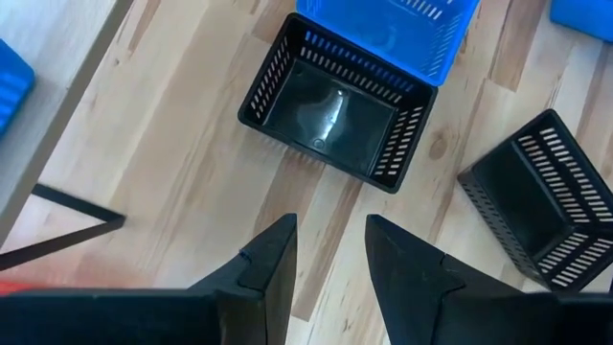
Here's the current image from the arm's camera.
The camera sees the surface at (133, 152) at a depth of 30.3 centimeters.
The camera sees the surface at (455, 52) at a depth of 29.7 centimeters.
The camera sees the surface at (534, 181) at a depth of 35.6 centimeters.
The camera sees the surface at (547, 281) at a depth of 30.3 centimeters.
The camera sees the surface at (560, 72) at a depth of 37.7 centimeters.
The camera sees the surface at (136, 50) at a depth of 31.1 centimeters.
